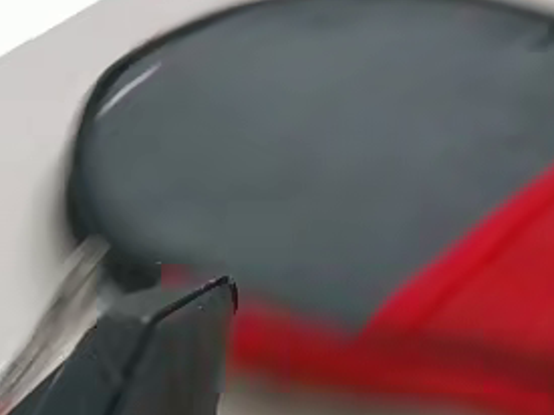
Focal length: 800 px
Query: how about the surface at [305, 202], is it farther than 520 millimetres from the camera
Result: no
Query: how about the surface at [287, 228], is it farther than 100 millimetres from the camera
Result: yes
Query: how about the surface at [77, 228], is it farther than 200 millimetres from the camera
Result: yes
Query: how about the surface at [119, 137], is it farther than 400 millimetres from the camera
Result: no
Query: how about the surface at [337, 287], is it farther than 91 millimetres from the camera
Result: yes
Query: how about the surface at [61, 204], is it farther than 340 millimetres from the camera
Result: no
